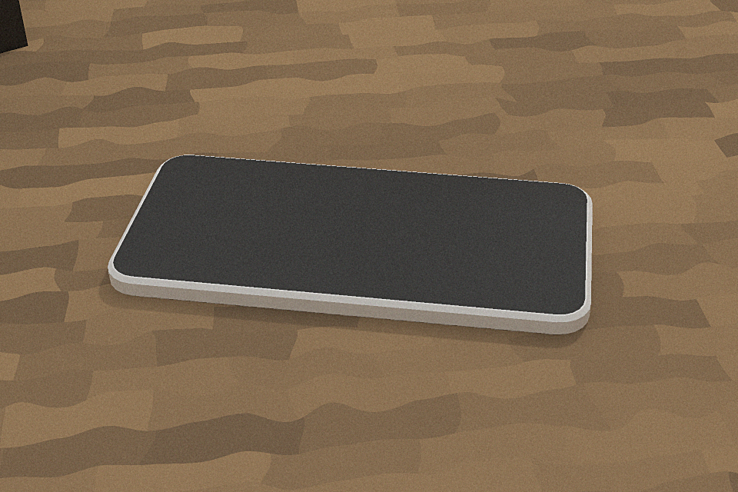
Does the spot at pixel [581, 351] or the spot at pixel [70, 134] sit farther from the camera?
a) the spot at pixel [581, 351] b) the spot at pixel [70, 134]
b
How far into the scene is the phone located at [362, 244], counting from the camera?
a) 12.6 cm b) 41.2 cm c) 27.7 cm d) 18.7 cm
b
Check which of the spot at pixel [247, 217] and the spot at pixel [231, 5] is farther from the camera.
a) the spot at pixel [247, 217] b) the spot at pixel [231, 5]
b
please estimate depth for the spot at pixel [290, 229]
a) 22.2 cm b) 41.9 cm
b
